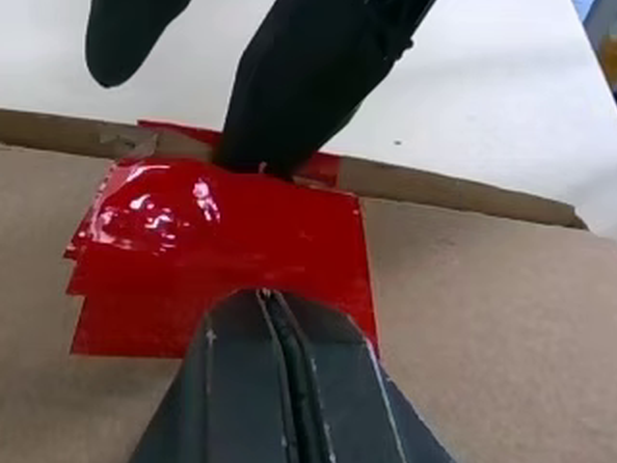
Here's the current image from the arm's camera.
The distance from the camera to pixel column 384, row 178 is fifteen centimetres.
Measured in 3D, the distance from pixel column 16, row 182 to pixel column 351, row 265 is six centimetres.
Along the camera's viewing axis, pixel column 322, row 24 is fourteen centimetres out.
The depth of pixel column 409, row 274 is thirteen centimetres.
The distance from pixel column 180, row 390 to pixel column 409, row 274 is six centimetres.
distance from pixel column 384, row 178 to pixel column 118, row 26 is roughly nine centimetres
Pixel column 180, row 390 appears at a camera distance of seven centimetres.
